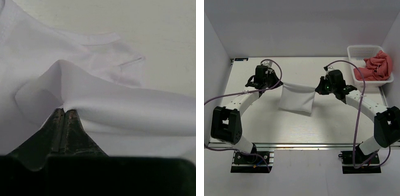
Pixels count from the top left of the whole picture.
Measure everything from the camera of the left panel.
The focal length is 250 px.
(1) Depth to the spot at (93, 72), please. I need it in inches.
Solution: Close to 13.2 in.
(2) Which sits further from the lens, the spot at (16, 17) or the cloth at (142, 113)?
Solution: The spot at (16, 17) sits farther back.
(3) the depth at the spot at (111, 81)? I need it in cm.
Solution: About 35.6 cm.
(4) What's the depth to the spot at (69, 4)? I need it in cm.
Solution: It's 30.6 cm away.
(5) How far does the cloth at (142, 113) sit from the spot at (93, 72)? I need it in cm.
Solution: My estimate is 16.3 cm.
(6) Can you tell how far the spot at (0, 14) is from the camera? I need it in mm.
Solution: 256 mm, roughly.
